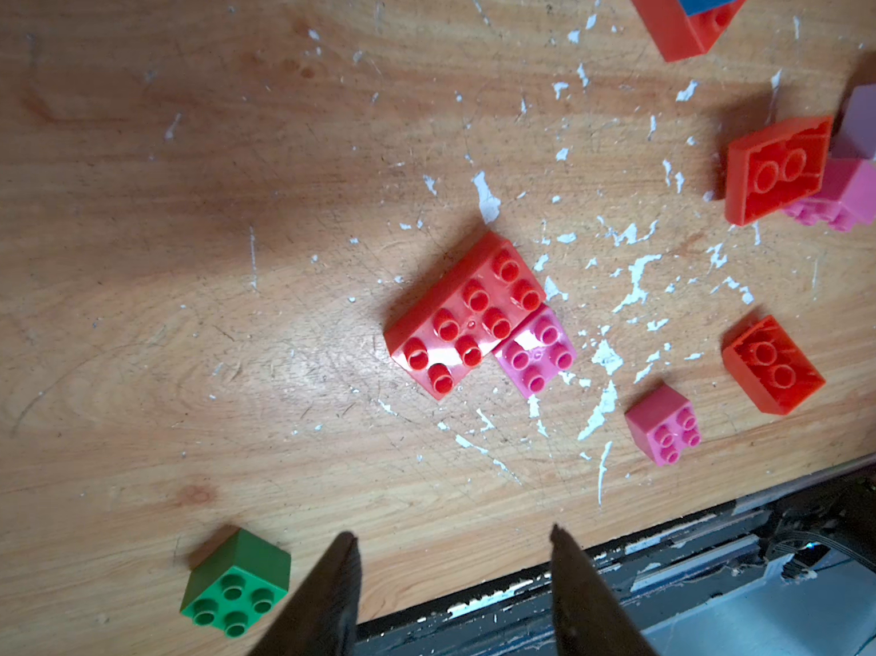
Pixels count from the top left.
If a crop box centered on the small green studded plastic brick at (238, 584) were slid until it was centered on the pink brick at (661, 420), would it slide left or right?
Right
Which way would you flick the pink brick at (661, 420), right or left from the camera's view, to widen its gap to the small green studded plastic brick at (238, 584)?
Right
